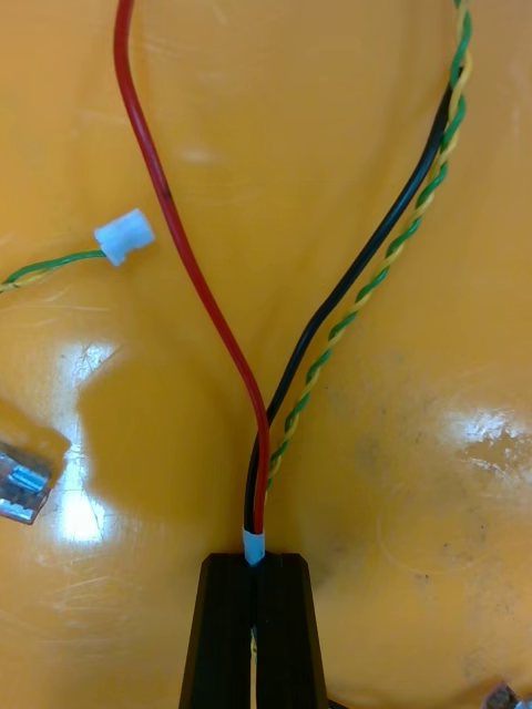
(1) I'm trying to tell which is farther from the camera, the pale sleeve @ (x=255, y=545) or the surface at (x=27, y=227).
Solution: the pale sleeve @ (x=255, y=545)
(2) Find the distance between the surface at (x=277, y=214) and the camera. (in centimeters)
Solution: 7.3 centimeters
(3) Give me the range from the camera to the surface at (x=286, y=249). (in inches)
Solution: 3.0 inches
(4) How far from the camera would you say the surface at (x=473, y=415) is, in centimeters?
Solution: 8.8 centimeters
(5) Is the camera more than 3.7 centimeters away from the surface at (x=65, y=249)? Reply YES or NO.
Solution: YES
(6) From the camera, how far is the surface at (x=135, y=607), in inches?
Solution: 4.0 inches
